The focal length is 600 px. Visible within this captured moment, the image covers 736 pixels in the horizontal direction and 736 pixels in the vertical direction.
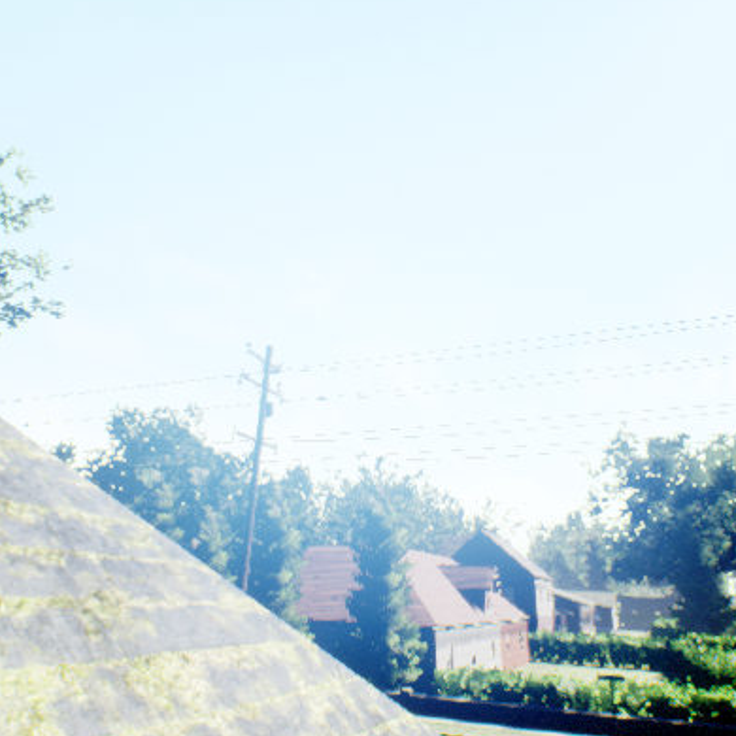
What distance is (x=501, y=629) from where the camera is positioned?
46021mm

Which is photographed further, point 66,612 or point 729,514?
point 729,514

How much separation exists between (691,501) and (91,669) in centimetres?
8973

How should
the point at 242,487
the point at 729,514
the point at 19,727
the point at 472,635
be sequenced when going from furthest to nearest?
the point at 729,514, the point at 242,487, the point at 472,635, the point at 19,727

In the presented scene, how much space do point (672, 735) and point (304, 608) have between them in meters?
19.7

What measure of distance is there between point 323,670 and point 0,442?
8.15 ft

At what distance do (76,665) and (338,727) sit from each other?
1653 millimetres

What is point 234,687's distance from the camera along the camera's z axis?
3260mm

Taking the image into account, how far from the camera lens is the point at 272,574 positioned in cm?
3401

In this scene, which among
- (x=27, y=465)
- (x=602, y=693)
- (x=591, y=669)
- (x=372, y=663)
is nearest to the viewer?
(x=27, y=465)

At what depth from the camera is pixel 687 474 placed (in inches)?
3093

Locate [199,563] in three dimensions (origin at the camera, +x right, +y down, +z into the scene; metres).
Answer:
(-1.13, 1.29, 4.19)

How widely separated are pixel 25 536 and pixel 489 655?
146 ft

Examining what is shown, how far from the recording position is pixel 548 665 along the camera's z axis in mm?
51827

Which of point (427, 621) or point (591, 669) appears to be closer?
point (427, 621)

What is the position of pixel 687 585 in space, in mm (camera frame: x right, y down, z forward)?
(42276, 28391, 81835)

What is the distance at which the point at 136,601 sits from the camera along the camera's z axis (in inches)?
131

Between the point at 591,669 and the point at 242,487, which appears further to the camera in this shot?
the point at 591,669

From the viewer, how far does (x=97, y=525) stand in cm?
370

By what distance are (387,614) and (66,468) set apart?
29919 mm

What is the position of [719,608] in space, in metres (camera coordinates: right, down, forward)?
(45.63, 30.78, 80.49)

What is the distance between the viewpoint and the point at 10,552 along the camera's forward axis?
2951 mm

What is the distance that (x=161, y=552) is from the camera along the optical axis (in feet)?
13.0
